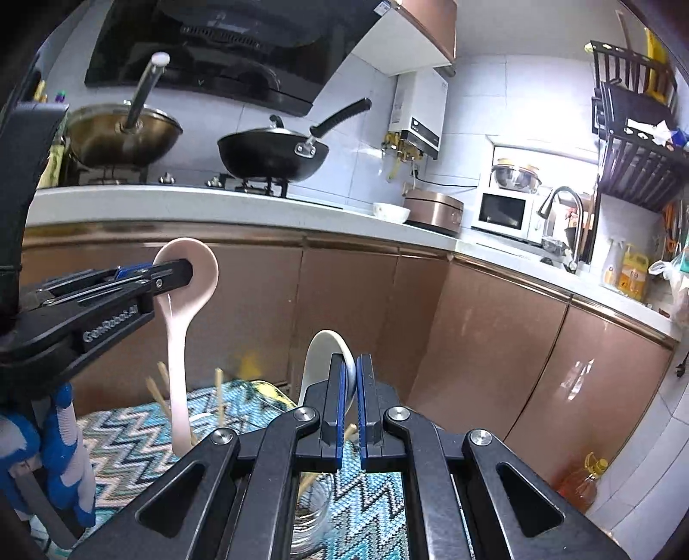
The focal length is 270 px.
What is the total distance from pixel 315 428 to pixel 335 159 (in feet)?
4.015

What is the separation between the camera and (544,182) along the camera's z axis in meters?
1.047

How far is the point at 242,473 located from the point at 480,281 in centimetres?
90.2

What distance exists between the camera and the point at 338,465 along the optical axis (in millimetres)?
68

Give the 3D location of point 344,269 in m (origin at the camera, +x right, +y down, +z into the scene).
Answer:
(-0.014, -0.050, 0.573)

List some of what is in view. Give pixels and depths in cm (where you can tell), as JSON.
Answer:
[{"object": "zigzag cloth", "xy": [129, 431]}, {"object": "white spoon", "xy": [321, 362], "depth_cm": 14.0}, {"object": "glass jar", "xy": [315, 508]}, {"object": "oil bottle", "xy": [581, 483]}, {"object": "pink spoon", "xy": [203, 284], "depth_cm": 16.8}]

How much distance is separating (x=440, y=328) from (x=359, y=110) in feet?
2.540

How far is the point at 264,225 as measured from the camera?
41.1 cm

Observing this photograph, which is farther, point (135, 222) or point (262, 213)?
point (262, 213)

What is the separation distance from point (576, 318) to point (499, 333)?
277 millimetres

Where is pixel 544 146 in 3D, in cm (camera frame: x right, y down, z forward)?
(105.7, -79.7, 98.7)

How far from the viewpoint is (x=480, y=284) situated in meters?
0.825

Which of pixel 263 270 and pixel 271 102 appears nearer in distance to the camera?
pixel 263 270

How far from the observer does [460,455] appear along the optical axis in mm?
64

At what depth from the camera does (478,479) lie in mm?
52

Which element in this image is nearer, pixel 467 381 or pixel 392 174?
pixel 467 381

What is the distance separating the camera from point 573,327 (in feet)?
1.920

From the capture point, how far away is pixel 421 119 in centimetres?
116.4
